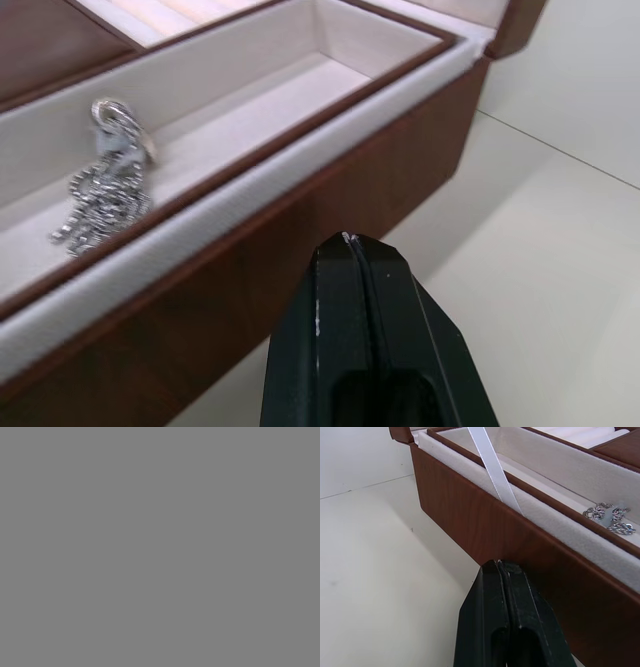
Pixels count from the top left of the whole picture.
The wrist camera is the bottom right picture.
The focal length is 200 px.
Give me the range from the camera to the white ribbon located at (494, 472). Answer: Roughly 0.08 m
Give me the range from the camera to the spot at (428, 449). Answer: Roughly 0.11 m
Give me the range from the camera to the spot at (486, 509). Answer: Roughly 0.09 m
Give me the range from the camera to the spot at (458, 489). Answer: Roughly 0.10 m
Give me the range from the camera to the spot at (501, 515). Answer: Roughly 0.09 m
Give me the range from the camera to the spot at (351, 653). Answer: Roughly 0.08 m
